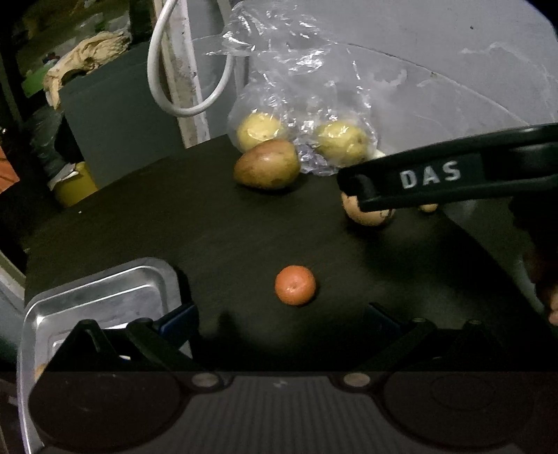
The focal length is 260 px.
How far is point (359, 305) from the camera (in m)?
0.194
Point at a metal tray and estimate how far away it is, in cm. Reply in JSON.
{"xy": [94, 297], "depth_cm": 19.3}
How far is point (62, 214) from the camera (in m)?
0.272
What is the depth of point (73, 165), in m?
1.046
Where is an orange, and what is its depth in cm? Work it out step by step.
Pixel: (295, 285)
Edge pixels: (274, 284), (316, 287)
Span in pixels = √((316 - 274)² + (287 - 284)²) = 42 px
True span ≈ 3.1 cm
Depth = focal length × true span / span in pixels = 260 × 3.1 / 42 = 19.2 cm
